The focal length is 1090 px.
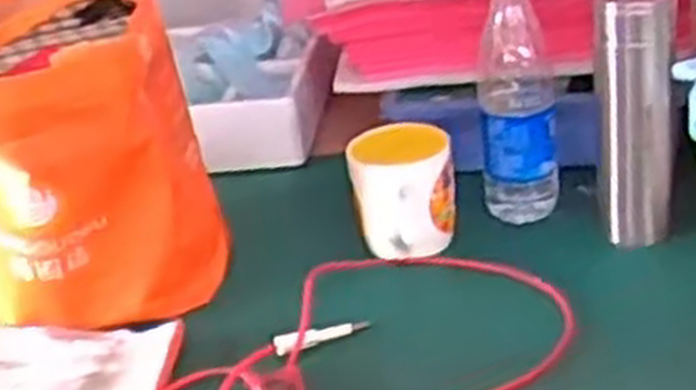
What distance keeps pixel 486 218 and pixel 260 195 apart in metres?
0.233

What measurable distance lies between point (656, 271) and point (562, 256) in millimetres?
81

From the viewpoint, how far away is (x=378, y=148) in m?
0.867

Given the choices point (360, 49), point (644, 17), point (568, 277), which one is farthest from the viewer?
point (360, 49)

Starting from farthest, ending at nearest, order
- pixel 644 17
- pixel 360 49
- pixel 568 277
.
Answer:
pixel 360 49, pixel 568 277, pixel 644 17

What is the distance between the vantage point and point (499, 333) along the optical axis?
0.833 m

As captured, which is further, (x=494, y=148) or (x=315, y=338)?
(x=494, y=148)

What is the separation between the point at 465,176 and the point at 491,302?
0.161 meters

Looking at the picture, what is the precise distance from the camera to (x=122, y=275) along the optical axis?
0.840 m

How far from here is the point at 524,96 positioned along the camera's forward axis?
90.3cm

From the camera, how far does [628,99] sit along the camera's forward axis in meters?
0.825

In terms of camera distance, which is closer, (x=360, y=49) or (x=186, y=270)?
(x=186, y=270)

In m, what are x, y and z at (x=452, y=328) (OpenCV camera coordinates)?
(0.083, 0.107, 0.860)

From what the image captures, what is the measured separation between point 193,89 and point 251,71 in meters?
0.063

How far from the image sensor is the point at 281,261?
1051 mm

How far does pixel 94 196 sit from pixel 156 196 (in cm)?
4.4

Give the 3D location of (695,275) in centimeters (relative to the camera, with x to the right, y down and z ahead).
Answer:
(27.3, 6.3, 83.1)

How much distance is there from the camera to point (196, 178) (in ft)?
3.028

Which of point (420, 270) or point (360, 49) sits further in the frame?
point (360, 49)

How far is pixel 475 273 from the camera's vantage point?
85.1cm

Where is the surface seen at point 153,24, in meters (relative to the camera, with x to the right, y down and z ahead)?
(-0.143, -0.126, 0.838)

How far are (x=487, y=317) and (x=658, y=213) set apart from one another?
0.166m

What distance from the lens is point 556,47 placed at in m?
0.910
